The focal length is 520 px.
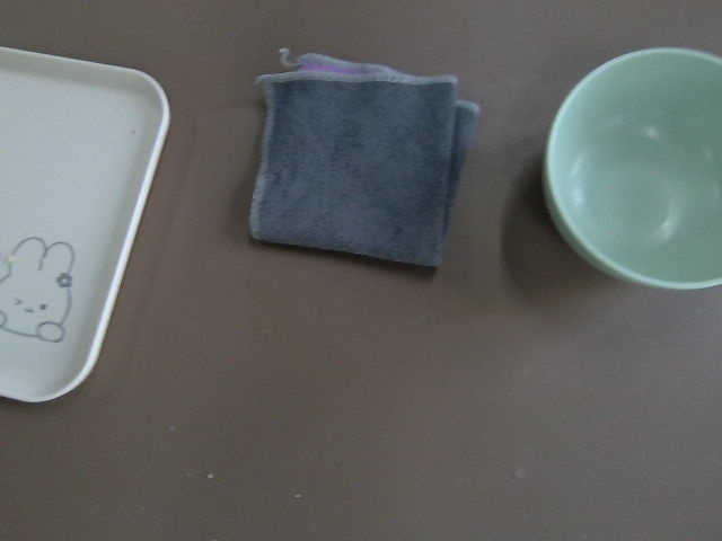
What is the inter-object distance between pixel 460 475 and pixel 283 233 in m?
0.181

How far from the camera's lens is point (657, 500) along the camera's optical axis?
0.300m

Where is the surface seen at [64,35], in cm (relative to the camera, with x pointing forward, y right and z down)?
(37.3, -21.3, -16.8)

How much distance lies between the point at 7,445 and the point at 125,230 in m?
0.151

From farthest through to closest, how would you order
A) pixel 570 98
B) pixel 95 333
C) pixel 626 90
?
pixel 95 333 → pixel 626 90 → pixel 570 98

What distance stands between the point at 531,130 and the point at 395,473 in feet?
0.770

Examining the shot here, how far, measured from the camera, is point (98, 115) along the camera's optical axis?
0.357 m

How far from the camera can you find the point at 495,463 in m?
0.307

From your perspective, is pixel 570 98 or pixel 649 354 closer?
pixel 570 98

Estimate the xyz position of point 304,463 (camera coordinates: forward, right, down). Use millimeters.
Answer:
(312, -35, 117)

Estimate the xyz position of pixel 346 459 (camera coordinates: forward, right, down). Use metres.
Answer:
(0.311, -0.009, 0.114)

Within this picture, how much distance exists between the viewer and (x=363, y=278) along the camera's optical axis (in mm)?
331

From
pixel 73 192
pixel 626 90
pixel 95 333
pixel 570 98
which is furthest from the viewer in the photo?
pixel 73 192

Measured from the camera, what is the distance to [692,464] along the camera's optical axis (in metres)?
0.302

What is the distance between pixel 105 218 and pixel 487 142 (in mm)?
257

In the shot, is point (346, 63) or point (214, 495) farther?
point (346, 63)

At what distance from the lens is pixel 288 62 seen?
36.1cm

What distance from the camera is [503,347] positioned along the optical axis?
1.047 ft

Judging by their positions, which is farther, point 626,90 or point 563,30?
point 563,30

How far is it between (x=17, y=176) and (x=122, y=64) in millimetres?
105

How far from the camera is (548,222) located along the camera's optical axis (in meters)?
0.331

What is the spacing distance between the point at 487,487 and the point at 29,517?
0.901 feet

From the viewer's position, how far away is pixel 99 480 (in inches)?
12.39
